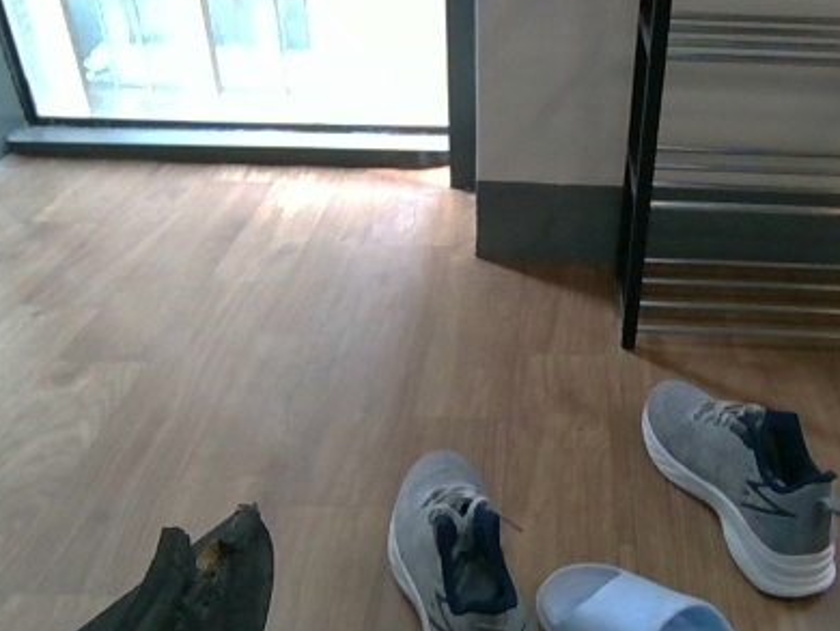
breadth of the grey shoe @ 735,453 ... 10.1 centimetres.
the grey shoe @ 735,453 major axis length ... 22.9 centimetres.
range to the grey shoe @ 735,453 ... 75.4 centimetres.
